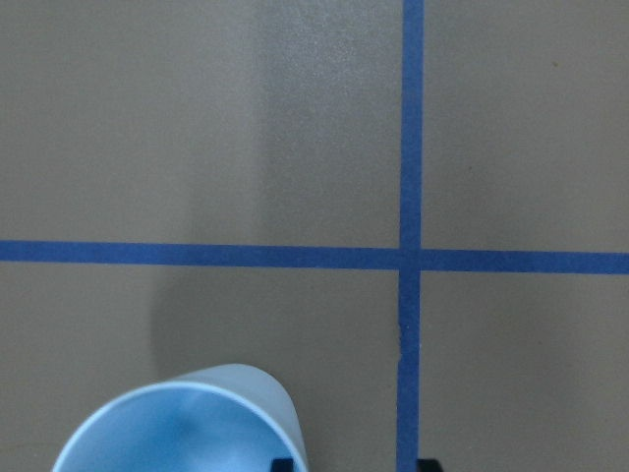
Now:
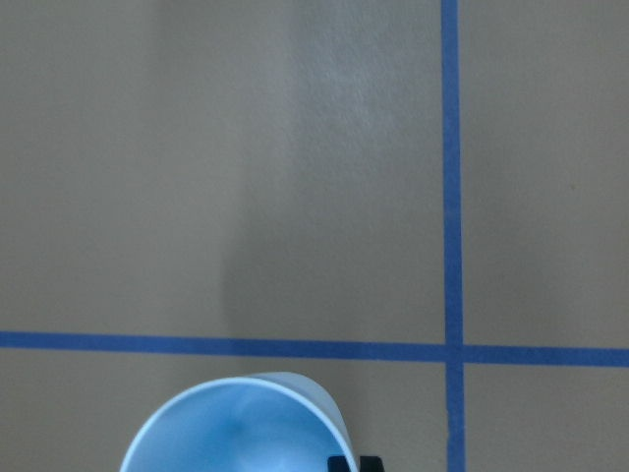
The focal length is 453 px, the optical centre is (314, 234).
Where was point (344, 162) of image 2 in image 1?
[282, 29]
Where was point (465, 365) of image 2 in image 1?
[422, 273]
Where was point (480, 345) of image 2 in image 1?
[440, 250]
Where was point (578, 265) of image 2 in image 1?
[559, 154]
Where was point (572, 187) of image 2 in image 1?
[555, 62]
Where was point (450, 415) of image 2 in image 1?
[403, 332]
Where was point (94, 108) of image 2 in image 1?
out of view
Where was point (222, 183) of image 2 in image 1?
[130, 53]
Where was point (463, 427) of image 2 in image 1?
[418, 345]
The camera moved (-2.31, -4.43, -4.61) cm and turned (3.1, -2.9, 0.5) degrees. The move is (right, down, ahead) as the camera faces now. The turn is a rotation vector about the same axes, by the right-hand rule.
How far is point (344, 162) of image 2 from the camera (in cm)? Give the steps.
Match in image 1: (282, 29)
Lens distortion: small
Corrected for the turn = (282, 29) rotated by (-3.1, 2.9, -0.5) degrees = (304, 58)
Disparity in y = 58 - 162 = -104 px
Pixels from centre = 58 - 234 = -176 px
Depth = (focal length * move down - pixels from centre * move ahead) / disparity = (453 * (-4.43) - (-176) * (-4.61)) / (-104) = (-2006.79 - 811.36) / (-104) = -2818.15 / (-104) = 27.1 cm
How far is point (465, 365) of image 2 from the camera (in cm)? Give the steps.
Match in image 1: (422, 273)
Lens distortion: small
Corrected for the turn = (422, 273) rotated by (-3.1, 2.9, -0.5) degrees = (448, 297)
Disparity in y = 297 - 365 = -68 px
Pixels from centre = 297 - 234 = 63 px
Depth = (focal length * move down - pixels from centre * move ahead) / disparity = (453 * (-4.43) - 63 * (-4.61)) / (-68) = (-2006.79 - (-290.43)) / (-68) = -1716.36 / (-68) = 25.2 cm
